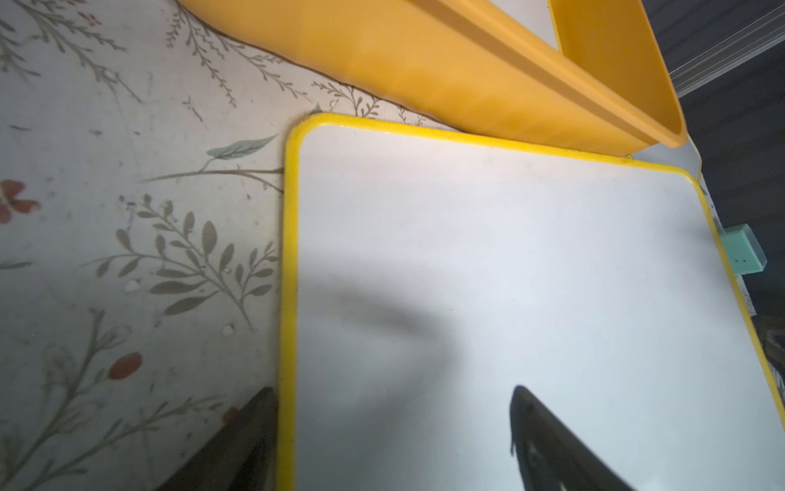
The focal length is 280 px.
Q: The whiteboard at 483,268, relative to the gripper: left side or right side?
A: Easy: right.
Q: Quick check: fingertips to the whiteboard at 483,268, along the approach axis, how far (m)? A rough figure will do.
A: 0.05 meters ahead.
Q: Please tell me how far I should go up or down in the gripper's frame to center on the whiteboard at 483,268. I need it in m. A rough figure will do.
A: Approximately 0.02 meters up.
